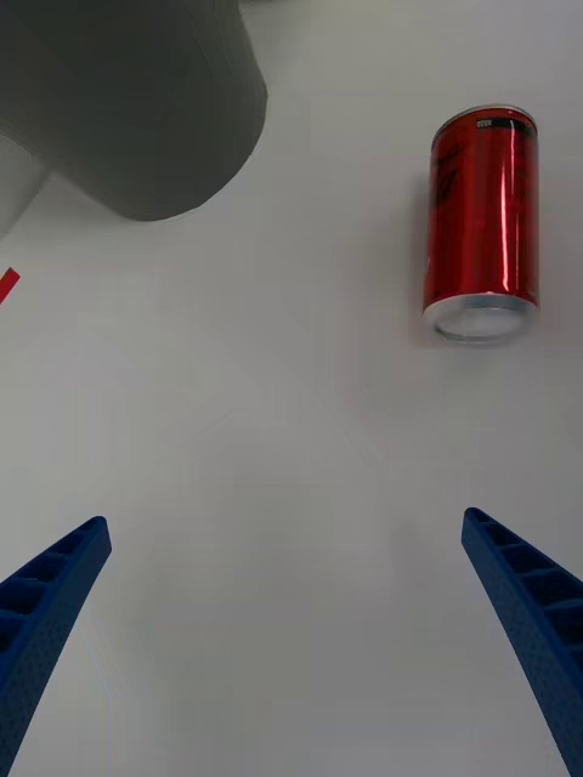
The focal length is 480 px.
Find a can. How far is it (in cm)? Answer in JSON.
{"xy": [481, 226], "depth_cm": 21.3}
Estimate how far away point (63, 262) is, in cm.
37.4
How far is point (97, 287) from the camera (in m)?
0.35
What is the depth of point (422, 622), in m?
0.22
